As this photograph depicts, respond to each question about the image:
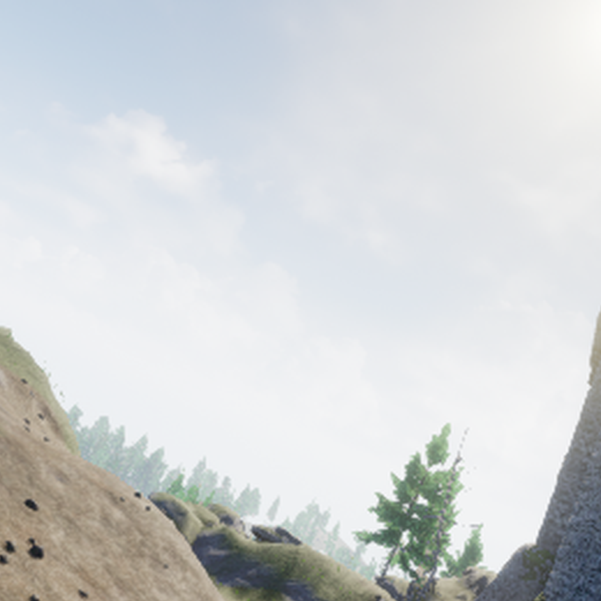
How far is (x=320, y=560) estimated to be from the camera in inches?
1345

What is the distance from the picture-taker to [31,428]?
2156cm

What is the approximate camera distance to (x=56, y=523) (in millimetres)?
16063

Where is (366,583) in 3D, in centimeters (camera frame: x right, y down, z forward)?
(278, 1259, 3286)

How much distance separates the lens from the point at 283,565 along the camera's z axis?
3346cm

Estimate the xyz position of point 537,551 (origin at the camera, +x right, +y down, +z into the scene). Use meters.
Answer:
(14.82, 16.02, 48.06)

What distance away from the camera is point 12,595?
482 inches

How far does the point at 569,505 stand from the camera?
49.0m

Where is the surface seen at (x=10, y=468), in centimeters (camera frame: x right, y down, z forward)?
(-696, 403, 1709)

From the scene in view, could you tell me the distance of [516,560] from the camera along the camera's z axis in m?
48.0

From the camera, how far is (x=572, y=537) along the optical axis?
28.9m

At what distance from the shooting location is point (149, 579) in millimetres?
16806
